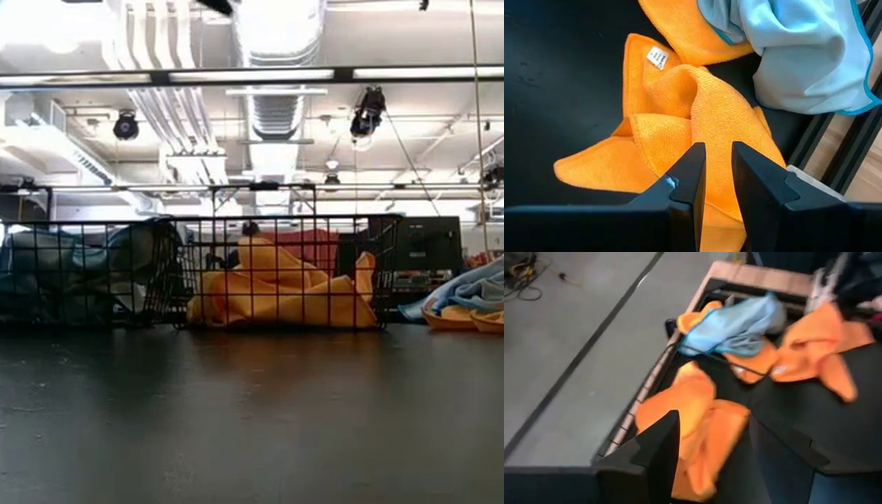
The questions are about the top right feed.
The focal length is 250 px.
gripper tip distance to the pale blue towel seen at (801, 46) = 14cm
